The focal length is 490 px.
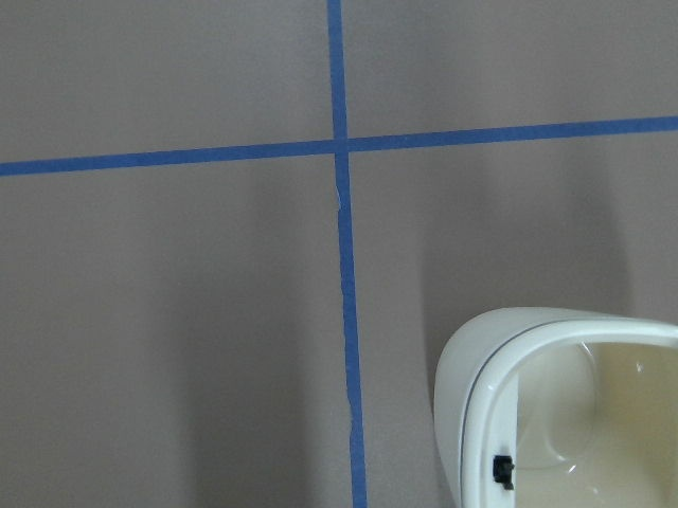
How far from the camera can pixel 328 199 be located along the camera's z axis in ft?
1.165

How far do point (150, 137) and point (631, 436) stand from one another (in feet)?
1.295

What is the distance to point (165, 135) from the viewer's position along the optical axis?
1.188 feet

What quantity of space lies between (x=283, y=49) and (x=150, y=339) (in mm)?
234

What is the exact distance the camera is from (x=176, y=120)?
0.362 metres

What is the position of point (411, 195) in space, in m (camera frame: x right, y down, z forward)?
(0.051, -0.041, 0.352)

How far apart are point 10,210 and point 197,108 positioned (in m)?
0.161

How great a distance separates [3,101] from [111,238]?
0.445ft

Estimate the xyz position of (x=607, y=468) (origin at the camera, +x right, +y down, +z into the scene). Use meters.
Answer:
(0.182, 0.147, 0.332)

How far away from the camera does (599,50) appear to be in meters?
0.349

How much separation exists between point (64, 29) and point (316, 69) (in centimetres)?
19.5

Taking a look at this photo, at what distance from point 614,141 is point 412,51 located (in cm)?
15.7

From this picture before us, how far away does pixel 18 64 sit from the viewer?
0.370m

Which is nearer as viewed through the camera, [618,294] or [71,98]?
[618,294]

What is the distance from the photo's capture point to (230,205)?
1.176 ft

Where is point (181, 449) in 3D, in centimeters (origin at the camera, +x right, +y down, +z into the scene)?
(-11.5, 14.3, 35.5)

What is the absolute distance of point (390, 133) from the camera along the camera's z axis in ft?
1.162

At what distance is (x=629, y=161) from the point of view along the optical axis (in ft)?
1.134

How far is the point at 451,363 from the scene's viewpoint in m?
0.286

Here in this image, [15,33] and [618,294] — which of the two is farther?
[15,33]

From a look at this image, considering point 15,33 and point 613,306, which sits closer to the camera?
point 613,306
